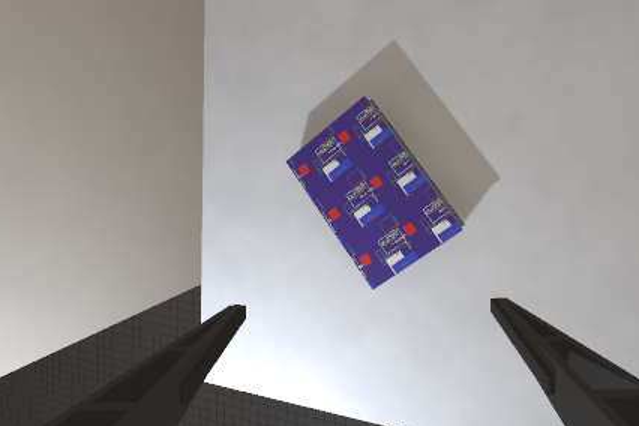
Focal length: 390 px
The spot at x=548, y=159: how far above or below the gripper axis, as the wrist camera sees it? Up 3.0 cm.
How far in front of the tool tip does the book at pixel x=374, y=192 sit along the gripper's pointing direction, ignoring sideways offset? 29.3 cm.
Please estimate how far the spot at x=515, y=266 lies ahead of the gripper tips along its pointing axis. 27.7 cm.
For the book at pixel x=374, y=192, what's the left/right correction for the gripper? Right 0.5 cm.
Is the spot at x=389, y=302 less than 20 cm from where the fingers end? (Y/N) N.
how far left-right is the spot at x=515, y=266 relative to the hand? Right 15.1 cm.
